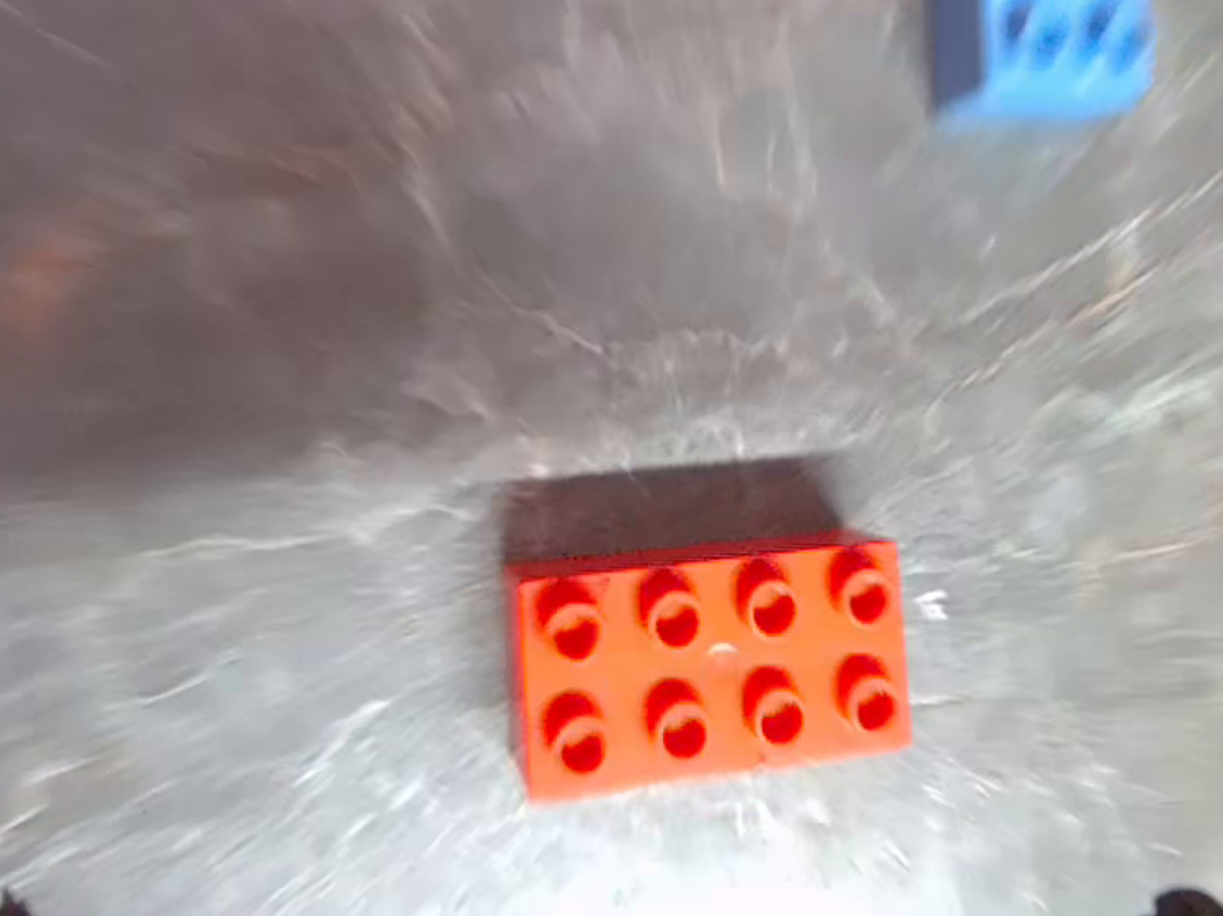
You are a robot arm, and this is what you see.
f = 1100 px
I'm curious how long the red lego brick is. It comes to about 0.065 m.
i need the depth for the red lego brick Its depth is about 0.175 m.
